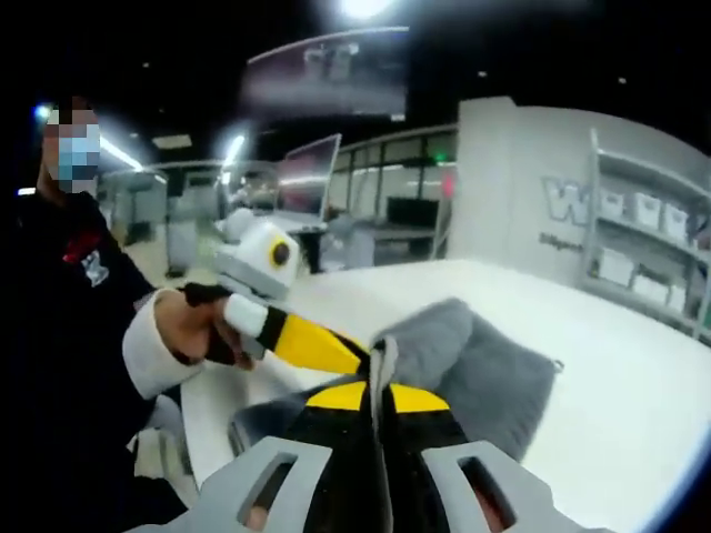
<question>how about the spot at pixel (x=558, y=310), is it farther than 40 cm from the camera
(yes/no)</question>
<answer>yes</answer>
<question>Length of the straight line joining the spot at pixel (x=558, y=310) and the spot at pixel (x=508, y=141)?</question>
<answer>about 244.9 cm</answer>
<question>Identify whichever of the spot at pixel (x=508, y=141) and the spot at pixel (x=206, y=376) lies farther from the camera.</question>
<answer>the spot at pixel (x=508, y=141)</answer>
